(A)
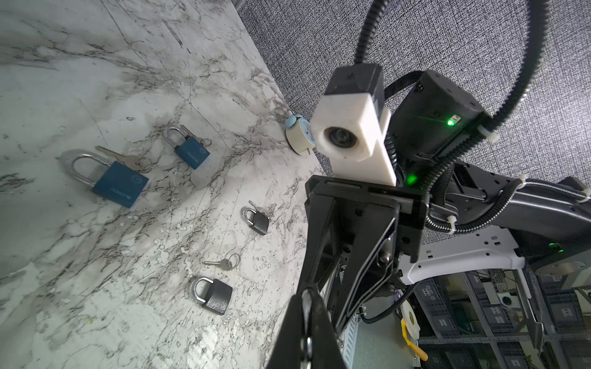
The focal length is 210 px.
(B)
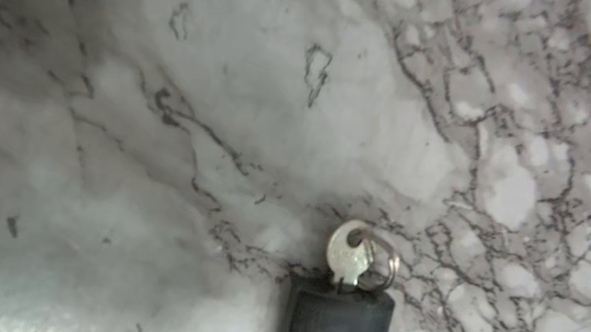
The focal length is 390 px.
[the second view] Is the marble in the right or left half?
Right.
